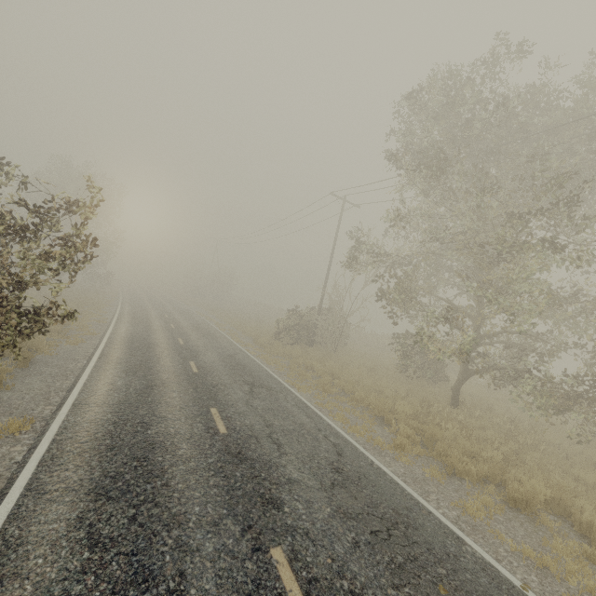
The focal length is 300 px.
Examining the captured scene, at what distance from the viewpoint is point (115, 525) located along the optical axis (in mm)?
4391

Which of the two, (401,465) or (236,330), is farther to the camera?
(236,330)

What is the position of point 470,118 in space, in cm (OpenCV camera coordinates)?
(619, -642, 1067)

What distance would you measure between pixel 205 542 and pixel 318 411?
21.4 ft

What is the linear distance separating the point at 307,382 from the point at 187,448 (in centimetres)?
819

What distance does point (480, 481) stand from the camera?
7.93 meters

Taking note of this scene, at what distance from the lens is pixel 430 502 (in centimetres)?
659

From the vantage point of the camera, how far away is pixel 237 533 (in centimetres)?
458

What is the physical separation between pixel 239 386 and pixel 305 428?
3.47m

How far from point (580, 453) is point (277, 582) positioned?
1352cm

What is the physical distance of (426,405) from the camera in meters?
12.4

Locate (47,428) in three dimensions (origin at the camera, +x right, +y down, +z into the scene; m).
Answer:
(-5.63, 2.94, 6.69)

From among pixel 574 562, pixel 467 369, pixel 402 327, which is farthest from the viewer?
pixel 402 327

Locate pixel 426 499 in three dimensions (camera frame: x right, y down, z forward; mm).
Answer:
(2883, 4506, 6660)

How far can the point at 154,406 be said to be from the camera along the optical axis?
8.38m

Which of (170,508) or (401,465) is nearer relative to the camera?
(170,508)

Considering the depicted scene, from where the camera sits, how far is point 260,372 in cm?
1391

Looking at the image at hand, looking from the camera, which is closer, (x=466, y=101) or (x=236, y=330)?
(x=466, y=101)

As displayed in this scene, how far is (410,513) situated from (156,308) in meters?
28.8

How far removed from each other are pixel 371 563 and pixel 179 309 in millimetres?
31207

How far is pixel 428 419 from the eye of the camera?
11531mm

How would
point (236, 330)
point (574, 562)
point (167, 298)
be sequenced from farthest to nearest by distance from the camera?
point (167, 298) → point (236, 330) → point (574, 562)

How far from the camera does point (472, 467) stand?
7.83 meters
